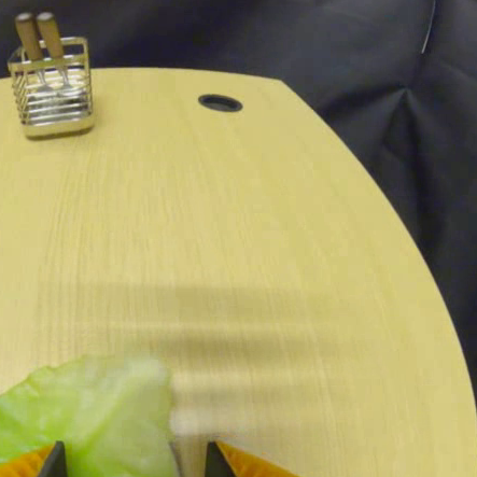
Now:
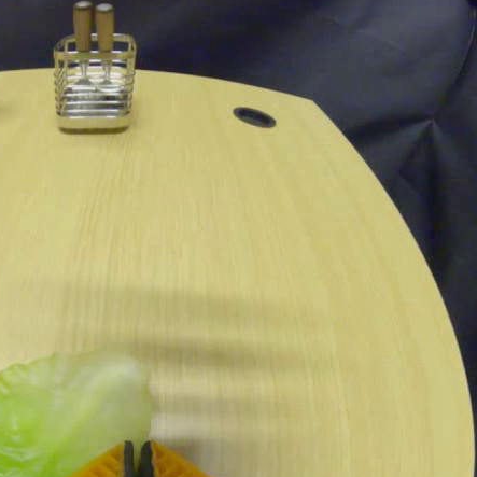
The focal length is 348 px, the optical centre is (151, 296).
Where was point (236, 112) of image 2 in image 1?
[201, 100]
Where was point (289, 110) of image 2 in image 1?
[256, 92]
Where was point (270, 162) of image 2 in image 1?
[240, 147]
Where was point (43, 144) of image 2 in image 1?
[12, 154]
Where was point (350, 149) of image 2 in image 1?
[323, 126]
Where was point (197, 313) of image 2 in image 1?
[167, 305]
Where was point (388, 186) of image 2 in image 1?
[366, 160]
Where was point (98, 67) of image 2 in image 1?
[55, 72]
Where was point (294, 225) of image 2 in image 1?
[264, 208]
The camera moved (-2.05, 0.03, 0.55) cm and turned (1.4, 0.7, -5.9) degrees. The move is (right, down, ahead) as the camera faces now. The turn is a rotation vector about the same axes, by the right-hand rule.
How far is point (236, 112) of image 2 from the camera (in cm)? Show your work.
In image 1: (201, 100)
Lens distortion: too large to triangulate
Estimated depth ≈ 37.4 cm
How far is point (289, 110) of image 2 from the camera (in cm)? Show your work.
In image 1: (256, 92)
Lens distortion: too large to triangulate
Estimated depth ≈ 41.2 cm
